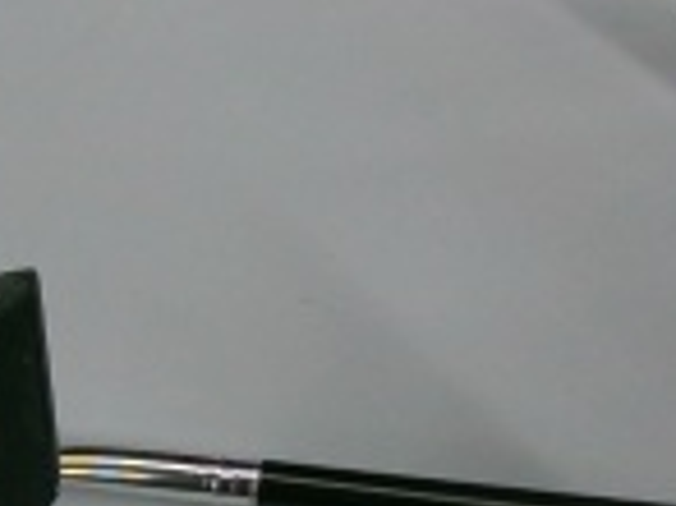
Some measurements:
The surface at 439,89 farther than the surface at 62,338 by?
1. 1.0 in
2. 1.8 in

1.

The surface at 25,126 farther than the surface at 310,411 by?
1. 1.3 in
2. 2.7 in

1.

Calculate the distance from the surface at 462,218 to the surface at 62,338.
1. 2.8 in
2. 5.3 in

1.

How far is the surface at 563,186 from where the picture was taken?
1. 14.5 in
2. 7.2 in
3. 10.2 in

2.

